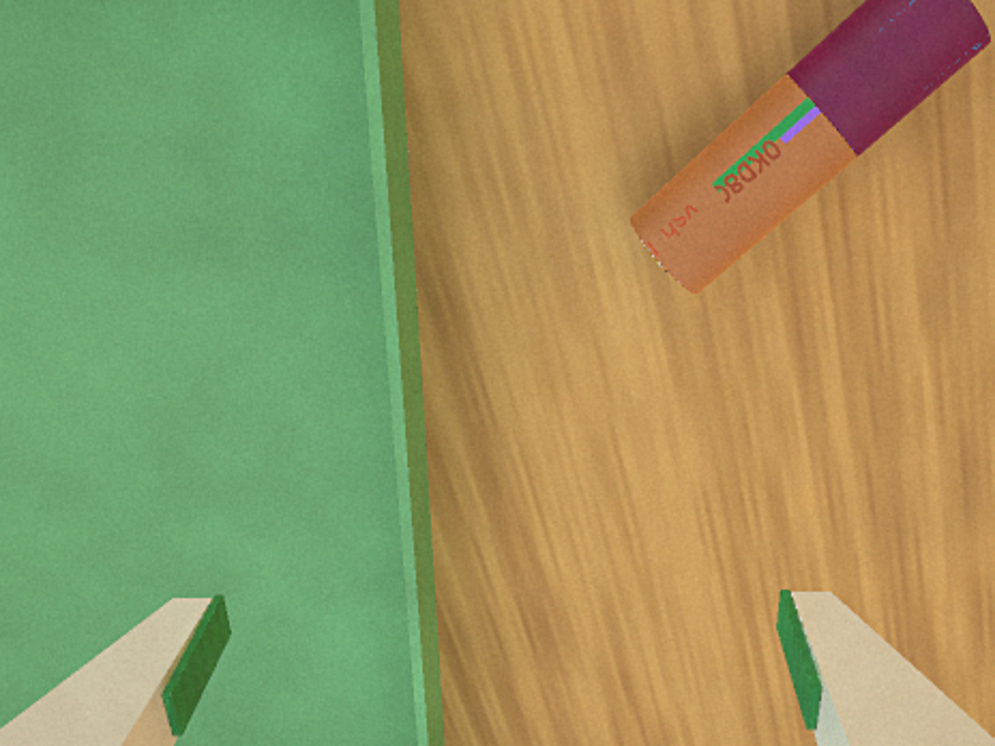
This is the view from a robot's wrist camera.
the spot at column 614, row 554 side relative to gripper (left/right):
right
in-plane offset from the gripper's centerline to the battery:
right 52mm, up 47mm
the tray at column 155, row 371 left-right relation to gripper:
left
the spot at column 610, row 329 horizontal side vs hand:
right
